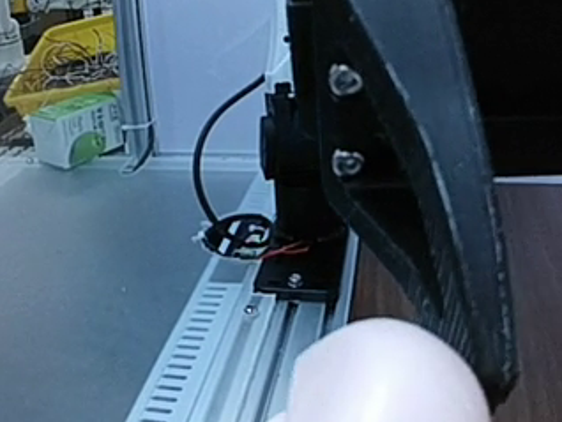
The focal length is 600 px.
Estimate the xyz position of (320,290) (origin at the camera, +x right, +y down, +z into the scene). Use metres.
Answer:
(0.031, 0.062, 0.467)

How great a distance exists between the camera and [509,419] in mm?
339

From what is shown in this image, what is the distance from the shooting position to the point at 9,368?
1.325 feet

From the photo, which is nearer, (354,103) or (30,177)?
(354,103)

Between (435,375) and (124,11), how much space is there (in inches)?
28.09

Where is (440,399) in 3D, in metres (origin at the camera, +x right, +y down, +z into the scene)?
(0.019, 0.023, 0.068)

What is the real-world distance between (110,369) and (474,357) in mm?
375

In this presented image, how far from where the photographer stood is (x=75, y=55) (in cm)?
100.8

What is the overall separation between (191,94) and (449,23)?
67.3cm

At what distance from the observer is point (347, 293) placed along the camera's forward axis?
474 millimetres

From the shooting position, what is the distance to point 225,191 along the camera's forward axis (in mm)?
670

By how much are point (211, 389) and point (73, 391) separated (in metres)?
0.096

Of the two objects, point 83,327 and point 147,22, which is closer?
point 83,327

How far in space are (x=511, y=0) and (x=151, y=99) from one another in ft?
2.245

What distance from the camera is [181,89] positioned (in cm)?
73.5

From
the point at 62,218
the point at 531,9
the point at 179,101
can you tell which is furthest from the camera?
the point at 179,101

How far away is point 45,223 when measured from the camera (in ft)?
2.021

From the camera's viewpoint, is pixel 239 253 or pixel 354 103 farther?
pixel 239 253

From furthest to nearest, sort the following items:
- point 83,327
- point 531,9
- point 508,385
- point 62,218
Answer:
point 62,218 → point 83,327 → point 531,9 → point 508,385

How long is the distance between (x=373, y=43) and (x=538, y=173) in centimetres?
7.4

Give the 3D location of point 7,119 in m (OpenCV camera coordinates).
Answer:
(-0.489, -0.159, 0.989)

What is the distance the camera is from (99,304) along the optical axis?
18.82 inches

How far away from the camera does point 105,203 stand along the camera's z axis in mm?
657
